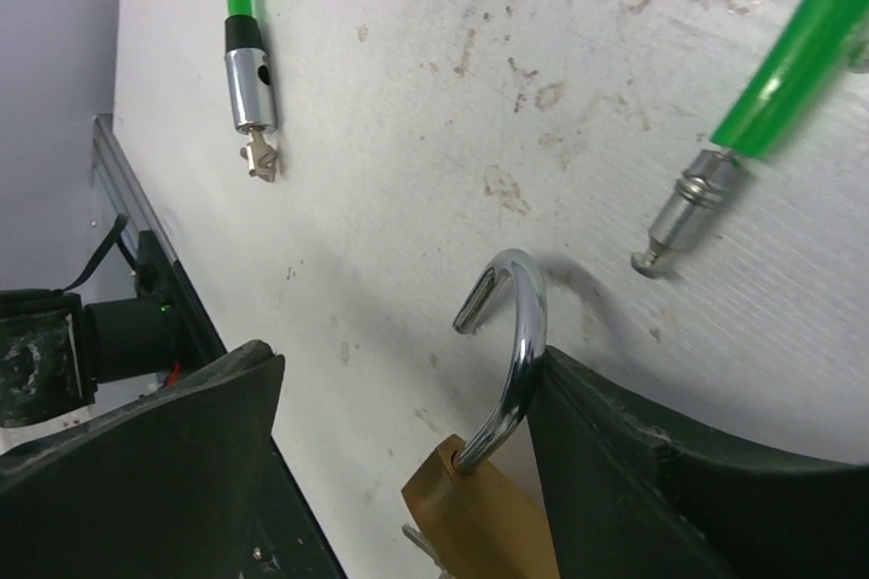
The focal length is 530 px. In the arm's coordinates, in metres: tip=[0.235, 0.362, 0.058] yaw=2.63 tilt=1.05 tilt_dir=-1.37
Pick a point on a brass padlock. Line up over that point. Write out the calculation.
Brass padlock: at (482, 524)
Where the gripper would land: (504, 327)
Offset right in the picture ≈ 0.019 m (measured parallel to the ground, though from here the point appears left of the landing spot)
Offset up in the picture ≈ -0.051 m
Picture right, in the arm's axes = (cos(yaw), sin(yaw)) = (cos(2.63), sin(2.63)) = (-0.872, 0.490)
Picture up, in the arm's axes = (-sin(yaw), cos(yaw)) = (-0.490, -0.872)
Move = offset right × picture right + offset up × picture up = 0.019 × (-0.872, 0.490) + (-0.051) × (-0.490, -0.872) = (0.008, 0.054) m
Target = tip + move = (0.235, 0.362) + (0.008, 0.054) = (0.243, 0.416) m
Distance to move = √(0.008² + 0.054²) = 0.055 m
Lined up already (within 0.02 m)? 0.055 ≥ 0.02, so no
